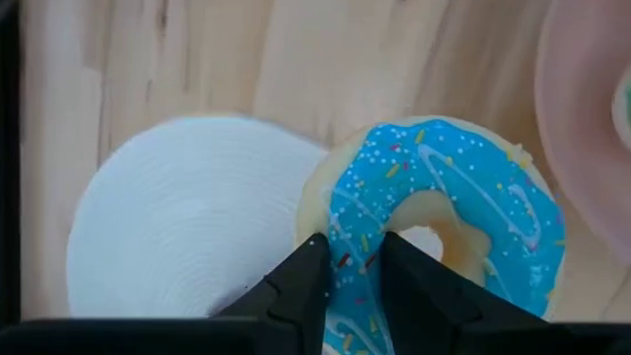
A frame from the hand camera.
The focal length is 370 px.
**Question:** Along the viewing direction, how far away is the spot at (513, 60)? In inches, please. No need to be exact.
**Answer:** 7in, roughly.

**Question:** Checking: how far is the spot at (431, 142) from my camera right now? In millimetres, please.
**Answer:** Close to 101mm.

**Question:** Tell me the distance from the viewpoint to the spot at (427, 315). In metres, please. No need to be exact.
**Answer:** It's 0.07m away.

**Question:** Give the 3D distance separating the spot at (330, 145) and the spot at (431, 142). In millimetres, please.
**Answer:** Somewhere around 120mm.

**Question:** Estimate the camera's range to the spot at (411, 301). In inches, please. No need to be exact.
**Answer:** Depth: 3in.

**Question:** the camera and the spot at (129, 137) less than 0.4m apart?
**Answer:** yes

